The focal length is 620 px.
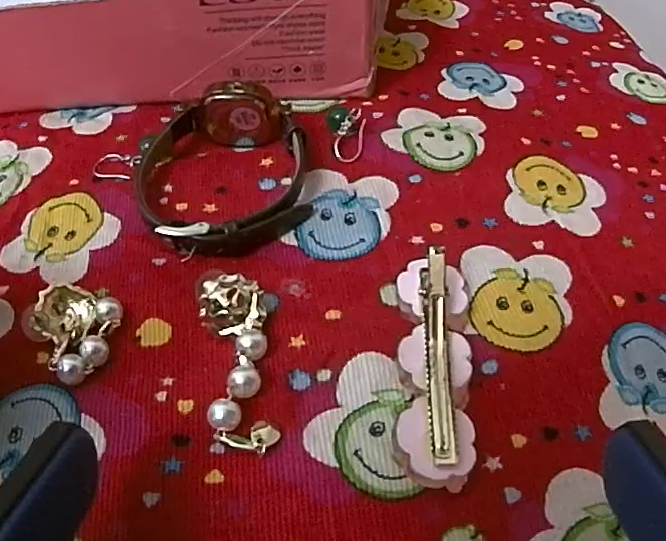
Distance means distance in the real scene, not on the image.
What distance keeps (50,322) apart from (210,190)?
2.67 inches

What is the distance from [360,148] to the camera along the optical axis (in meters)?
0.205

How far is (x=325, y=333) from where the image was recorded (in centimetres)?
15.7

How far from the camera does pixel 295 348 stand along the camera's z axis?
154 millimetres

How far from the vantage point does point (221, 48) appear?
207mm

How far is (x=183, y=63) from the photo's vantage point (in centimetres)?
21.1

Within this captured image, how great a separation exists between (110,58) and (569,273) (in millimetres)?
174

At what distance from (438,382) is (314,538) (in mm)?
45

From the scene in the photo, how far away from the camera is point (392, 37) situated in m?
0.269

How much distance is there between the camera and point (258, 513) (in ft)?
0.401

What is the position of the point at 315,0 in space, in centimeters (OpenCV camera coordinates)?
(-0.6, -9.4, 19.9)

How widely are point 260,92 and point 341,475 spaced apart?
12.6 cm

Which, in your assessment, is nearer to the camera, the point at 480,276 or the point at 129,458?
the point at 129,458

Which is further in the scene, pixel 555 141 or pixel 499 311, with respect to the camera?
pixel 555 141

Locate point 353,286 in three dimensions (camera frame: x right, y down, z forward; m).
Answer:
(0.005, 0.004, 0.169)

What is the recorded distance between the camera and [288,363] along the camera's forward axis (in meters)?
0.151

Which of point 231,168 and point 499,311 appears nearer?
point 499,311
